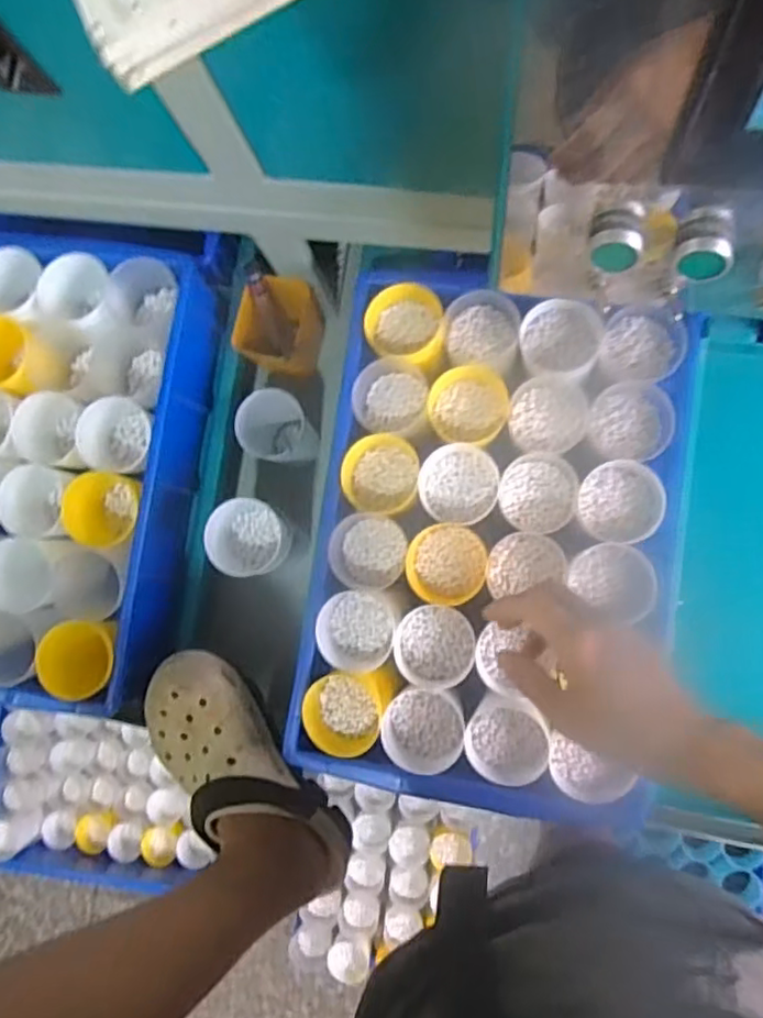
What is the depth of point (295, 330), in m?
0.657
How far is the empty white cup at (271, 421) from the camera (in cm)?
68.5
